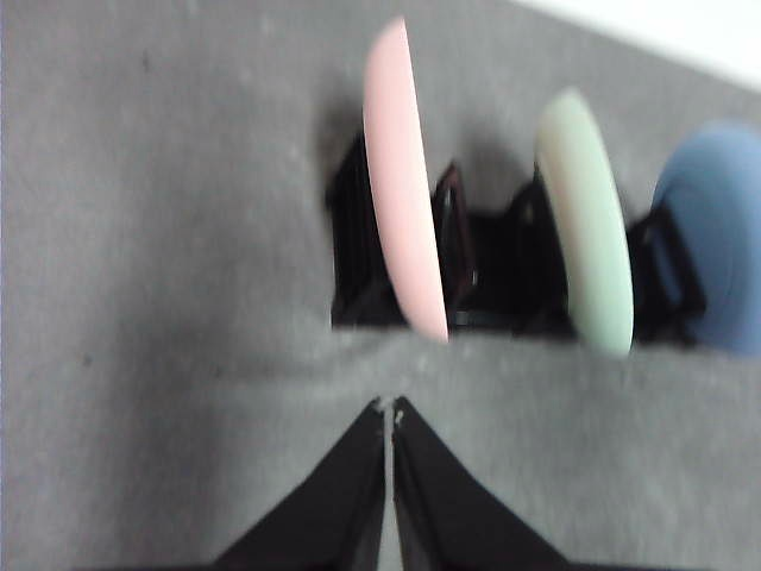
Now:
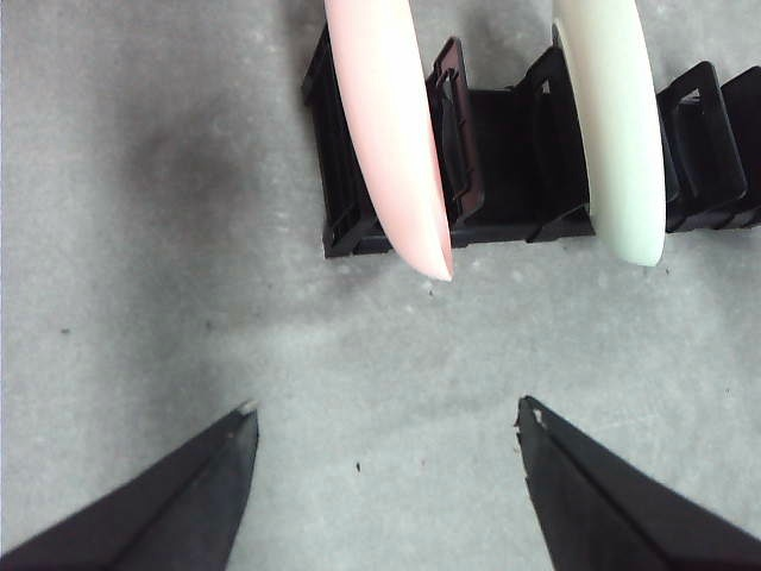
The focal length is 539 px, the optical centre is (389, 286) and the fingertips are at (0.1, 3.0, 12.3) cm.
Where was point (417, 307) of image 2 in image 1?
[412, 381]
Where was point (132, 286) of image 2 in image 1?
[155, 330]
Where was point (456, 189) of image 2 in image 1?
[452, 282]
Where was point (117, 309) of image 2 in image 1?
[138, 348]
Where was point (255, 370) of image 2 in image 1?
[255, 418]
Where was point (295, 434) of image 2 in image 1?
[285, 483]
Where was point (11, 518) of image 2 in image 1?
[5, 528]
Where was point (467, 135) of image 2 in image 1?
[465, 233]
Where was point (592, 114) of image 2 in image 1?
[569, 225]
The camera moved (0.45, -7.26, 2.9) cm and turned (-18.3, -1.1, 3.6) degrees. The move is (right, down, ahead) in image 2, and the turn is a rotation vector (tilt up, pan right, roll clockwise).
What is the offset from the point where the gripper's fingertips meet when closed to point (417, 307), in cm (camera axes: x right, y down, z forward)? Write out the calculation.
Same point in image 1: (412, 381)
Lens distortion: small
With the camera's turn undone = (412, 381) rotated by (18.3, 1.1, -3.6) degrees = (423, 205)
Shift in y = 205 − 307 = -102 px
Pixels from centre = 205 − 286 = -81 px
Depth = (focal length × move down − pixels from centre × move ahead) ÷ shift = (539 × (-7.26) − (-81) × 2.9) ÷ (-102) = (-3913.14 − (-234.9)) ÷ (-102) = -3678.24 ÷ (-102) = 36.1 cm
Right of the camera = (x − centre x) × depth ÷ focal length = (417 − 389) × 36.1 ÷ 539 = 1.9 cm
Down from the camera = (y − centre y) × depth ÷ focal length = (307 − 286) × 36.1 ÷ 539 = 1.4 cm
From the fingertips = (right, down, depth) − fingertips = (1.9, 1.4, 36.1) − (0.1, 3.0, 12.3) = (1.8, -1.6, 23.8) cm
Between the fingers? no
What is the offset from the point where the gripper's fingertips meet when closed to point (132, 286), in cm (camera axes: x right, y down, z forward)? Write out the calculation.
Same point in image 1: (155, 330)
Lens distortion: small
With the camera's turn undone = (155, 330) rotated by (18.3, 1.1, -3.6) degrees = (160, 171)
Shift in y = 171 − 286 = -115 px
Pixels from centre = 171 − 286 = -115 px
Depth = (focal length × move down − pixels from centre × move ahead) ÷ shift = (539 × (-7.26) − (-115) × 2.9) ÷ (-115) = (-3913.14 − (-333.5)) ÷ (-115) = -3579.64 ÷ (-115) = 31.1 cm
Right of the camera = (x − centre x) × depth ÷ focal length = (132 − 389) × 31.1 ÷ 539 = -14.8 cm
Down from the camera = (y − centre y) × depth ÷ focal length = (286 − 286) × 31.1 ÷ 539 = 0.0 cm
From the fingertips = (right, down, depth) − fingertips = (-14.8, 0.0, 31.1) − (0.1, 3.0, 12.3) = (-14.9, -3.0, 18.8) cm
Between the fingers? no
